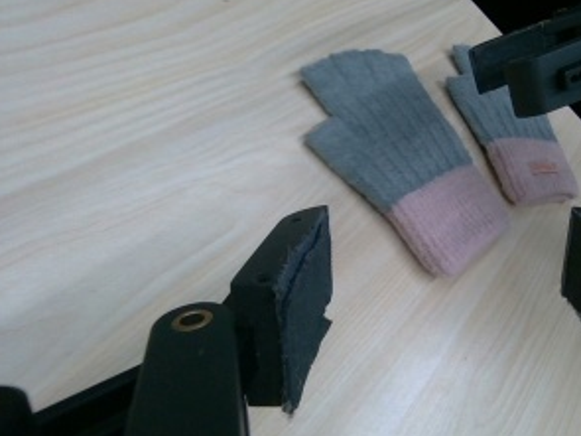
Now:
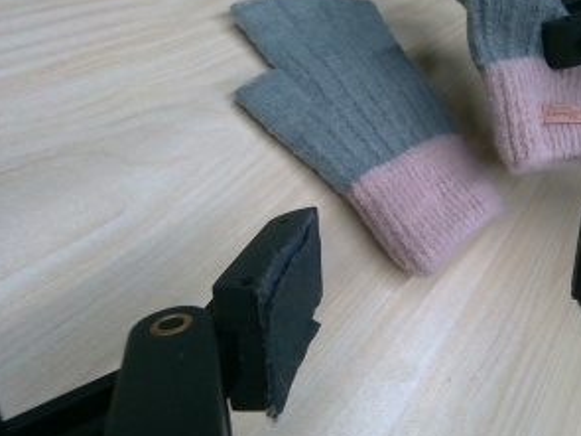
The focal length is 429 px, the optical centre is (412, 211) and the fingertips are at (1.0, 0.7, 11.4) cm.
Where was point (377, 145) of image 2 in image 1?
[410, 175]
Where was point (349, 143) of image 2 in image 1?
[389, 174]
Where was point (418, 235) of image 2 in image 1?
[442, 246]
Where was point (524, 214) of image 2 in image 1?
[524, 236]
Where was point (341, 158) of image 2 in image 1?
[384, 186]
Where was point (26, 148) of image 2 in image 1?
[170, 182]
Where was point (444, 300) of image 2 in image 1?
[461, 297]
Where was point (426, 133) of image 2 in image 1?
[448, 165]
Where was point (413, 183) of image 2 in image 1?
[438, 205]
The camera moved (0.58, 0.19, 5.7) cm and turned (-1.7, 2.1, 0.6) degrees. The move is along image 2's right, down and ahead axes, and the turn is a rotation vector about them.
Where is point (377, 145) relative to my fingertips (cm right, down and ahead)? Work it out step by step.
In image 1: (410, 175)
Lens distortion: small
With the camera's turn undone = (410, 175) rotated by (1.7, -2.1, -0.6) degrees = (394, 162)
Shift in x = 394 - 377 = 17 px
Pixels from centre = 394 - 412 = -18 px
Depth = (focal length * move right - pixels from centre * move ahead) / shift = (429 * 0.58 - (-18) * 5.7) / 17 = (248.82 - (-102.6)) / 17 = 351.42 / 17 = 20.7 cm
Right of the camera = (x - centre x) * depth / focal length = (377 - 412) * 20.7 / 429 = -1.7 cm
Down from the camera = (y - centre y) * depth / focal length = (145 - 211) * 20.7 / 429 = -3.2 cm
Offset = (right, down, depth) - fingertips = (-1.7, -3.2, 20.7) - (1.0, 0.7, 11.4) = (-2.7, -3.9, 9.3) cm
Between the fingers? no
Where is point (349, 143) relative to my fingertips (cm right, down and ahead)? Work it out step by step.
In image 1: (389, 174)
Lens distortion: small
With the camera's turn undone = (389, 174) rotated by (1.7, -2.1, -0.6) degrees = (373, 161)
Shift in x = 373 - 349 = 24 px
Pixels from centre = 373 - 412 = -39 px
Depth = (focal length * move right - pixels from centre * move ahead) / shift = (429 * 0.58 - (-39) * 5.7) / 24 = (248.82 - (-222.3)) / 24 = 471.12 / 24 = 19.6 cm
Right of the camera = (x - centre x) * depth / focal length = (349 - 412) * 19.6 / 429 = -2.9 cm
Down from the camera = (y - centre y) * depth / focal length = (143 - 211) * 19.6 / 429 = -3.1 cm
Offset = (right, down, depth) - fingertips = (-2.9, -3.1, 19.6) - (1.0, 0.7, 11.4) = (-3.9, -3.8, 8.2) cm
Between the fingers? no
